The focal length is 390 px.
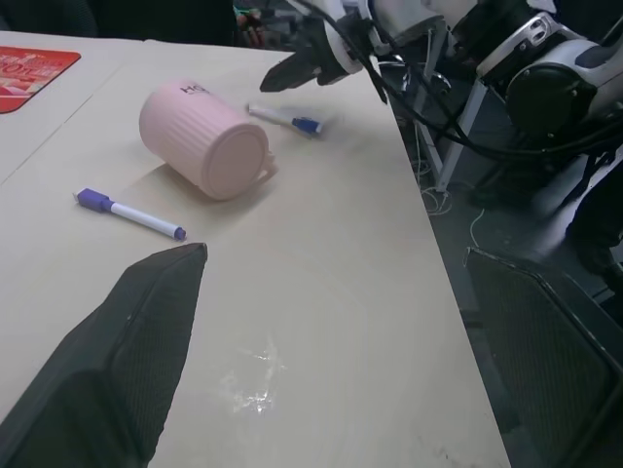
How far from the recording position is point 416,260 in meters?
0.312

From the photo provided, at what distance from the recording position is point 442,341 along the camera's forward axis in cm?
25.9

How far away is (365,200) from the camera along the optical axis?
367 millimetres

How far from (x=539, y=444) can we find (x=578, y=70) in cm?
30.4

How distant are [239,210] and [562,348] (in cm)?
30.2

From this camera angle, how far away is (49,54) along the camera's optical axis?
0.589 meters

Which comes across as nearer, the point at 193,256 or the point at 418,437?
the point at 193,256

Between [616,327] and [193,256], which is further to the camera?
[193,256]

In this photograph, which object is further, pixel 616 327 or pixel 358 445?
pixel 358 445

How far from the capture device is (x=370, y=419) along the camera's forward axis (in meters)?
0.218

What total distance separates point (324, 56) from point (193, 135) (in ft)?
0.571

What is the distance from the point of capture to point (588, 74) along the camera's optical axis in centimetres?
27.7

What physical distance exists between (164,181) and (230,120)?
105mm

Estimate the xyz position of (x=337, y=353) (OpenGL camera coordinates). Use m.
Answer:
(0.017, -0.076, -0.247)

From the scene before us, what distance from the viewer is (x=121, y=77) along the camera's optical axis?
1.777 feet

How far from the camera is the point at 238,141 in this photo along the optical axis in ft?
1.025

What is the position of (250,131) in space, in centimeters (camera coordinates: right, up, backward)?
(-5.0, 8.6, -31.7)
